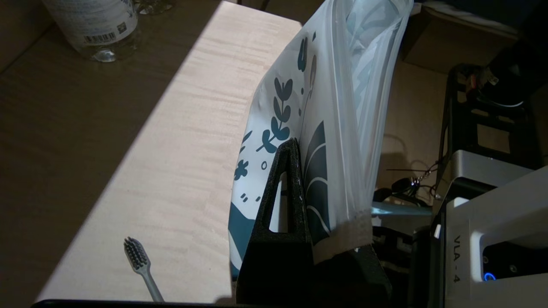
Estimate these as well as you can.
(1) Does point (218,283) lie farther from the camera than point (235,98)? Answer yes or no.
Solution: no
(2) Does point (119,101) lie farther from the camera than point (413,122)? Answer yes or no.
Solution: no
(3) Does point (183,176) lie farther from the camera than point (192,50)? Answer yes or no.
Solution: no
